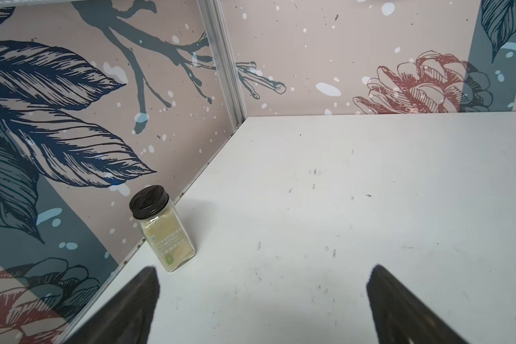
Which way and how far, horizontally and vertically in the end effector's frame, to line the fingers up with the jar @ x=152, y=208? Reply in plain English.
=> It's 123 mm to the left and 93 mm down in the gripper's frame.
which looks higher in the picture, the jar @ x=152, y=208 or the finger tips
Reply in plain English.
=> The jar @ x=152, y=208 is higher in the picture.
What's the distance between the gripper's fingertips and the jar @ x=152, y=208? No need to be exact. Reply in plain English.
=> Around 214 mm, I'd say.
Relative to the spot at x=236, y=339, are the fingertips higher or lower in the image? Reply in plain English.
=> The fingertips are higher in the image.
